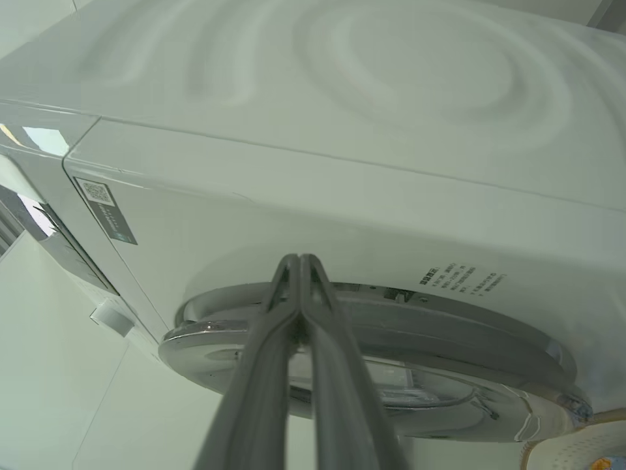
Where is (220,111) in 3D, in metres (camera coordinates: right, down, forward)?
(-0.067, -0.090, 0.234)

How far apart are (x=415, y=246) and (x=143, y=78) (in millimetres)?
244

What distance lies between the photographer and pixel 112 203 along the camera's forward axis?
0.669ft

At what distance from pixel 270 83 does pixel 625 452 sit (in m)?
0.58

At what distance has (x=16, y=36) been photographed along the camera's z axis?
2.270ft

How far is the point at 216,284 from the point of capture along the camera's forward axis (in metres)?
0.25

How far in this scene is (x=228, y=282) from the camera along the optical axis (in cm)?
24.9

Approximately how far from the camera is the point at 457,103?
276mm

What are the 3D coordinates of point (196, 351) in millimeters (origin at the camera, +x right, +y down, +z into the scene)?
(-104, 103, 271)

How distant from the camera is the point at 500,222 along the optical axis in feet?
0.63

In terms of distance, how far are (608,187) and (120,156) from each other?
32.5cm

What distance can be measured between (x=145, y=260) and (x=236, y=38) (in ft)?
0.75

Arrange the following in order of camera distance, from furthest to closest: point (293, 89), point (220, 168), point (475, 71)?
point (475, 71)
point (293, 89)
point (220, 168)

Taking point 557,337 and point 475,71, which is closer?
point 557,337

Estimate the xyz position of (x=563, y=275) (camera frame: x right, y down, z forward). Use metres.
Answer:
(0.144, 0.024, 0.190)

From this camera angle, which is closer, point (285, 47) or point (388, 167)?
point (388, 167)

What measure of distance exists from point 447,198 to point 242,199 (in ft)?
0.40

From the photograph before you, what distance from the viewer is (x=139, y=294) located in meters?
0.29

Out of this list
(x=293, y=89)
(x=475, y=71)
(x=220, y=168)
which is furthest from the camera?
(x=475, y=71)

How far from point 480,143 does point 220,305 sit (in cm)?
24.0

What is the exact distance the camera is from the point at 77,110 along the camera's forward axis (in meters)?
0.22

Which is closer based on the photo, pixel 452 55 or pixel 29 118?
pixel 29 118

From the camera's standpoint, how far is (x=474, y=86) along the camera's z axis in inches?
11.88
